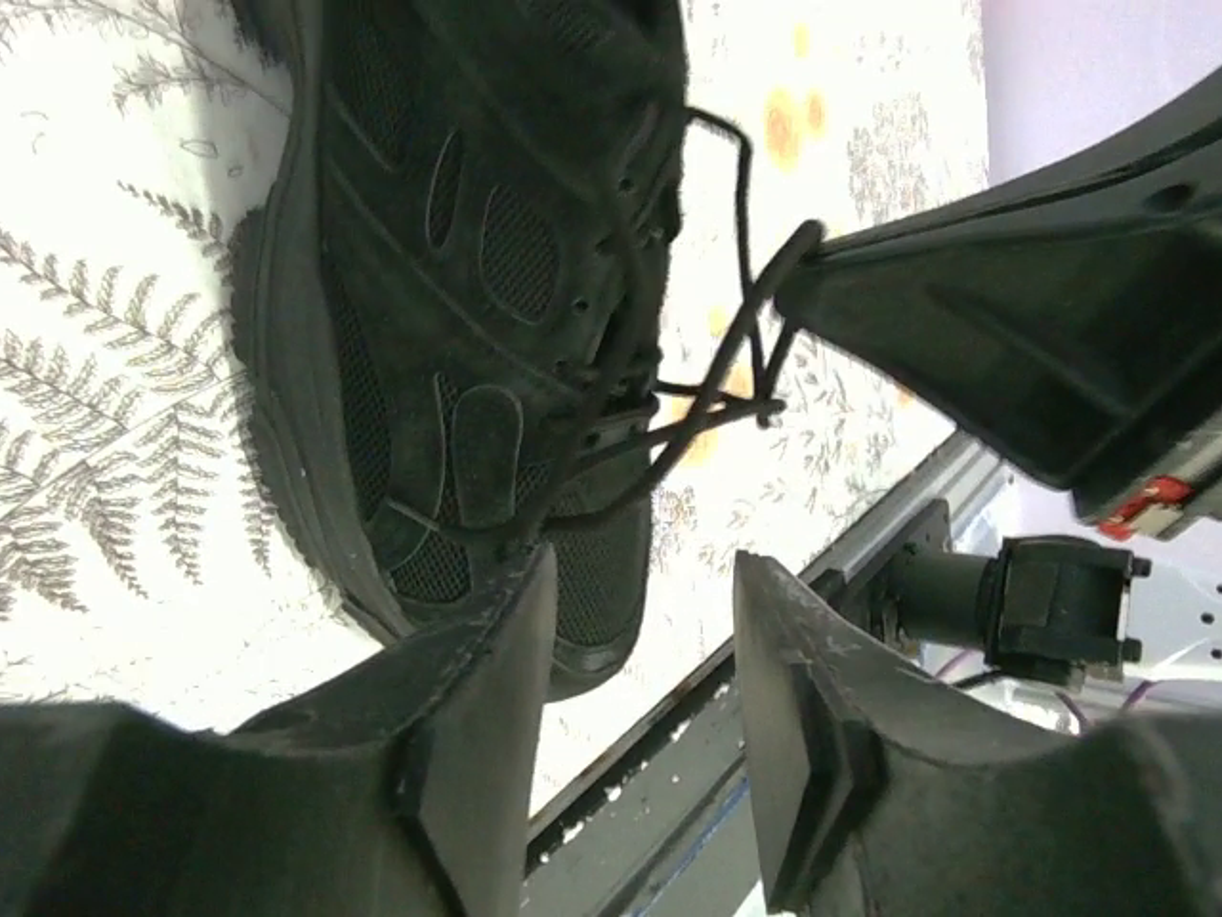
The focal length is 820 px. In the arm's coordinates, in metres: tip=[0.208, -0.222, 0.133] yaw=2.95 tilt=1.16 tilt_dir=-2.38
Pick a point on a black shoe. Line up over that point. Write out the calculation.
Black shoe: at (451, 266)
Spot straight below the gripper: (394, 539)
Gap right in the image ≈ 0.003 m
Gap up in the image ≈ 0.063 m
Image right, in the arm's axes = (cos(yaw), sin(yaw)) = (cos(2.95), sin(2.95)) = (-0.982, 0.190)
Image up, in the arm's axes = (-sin(yaw), cos(yaw)) = (-0.190, -0.982)
Move = gap right · image right + gap up · image up = 0.003 · (-0.982, 0.190) + 0.063 · (-0.190, -0.982) = (-0.015, -0.061) m
Target = tip + move = (0.208, -0.222) + (-0.015, -0.061) = (0.193, -0.283) m
Length of the move = √((-0.015)² + (-0.061)²) = 0.063 m
Lined up before the move (within 0.02 m)? 0.063 ≥ 0.02, so no
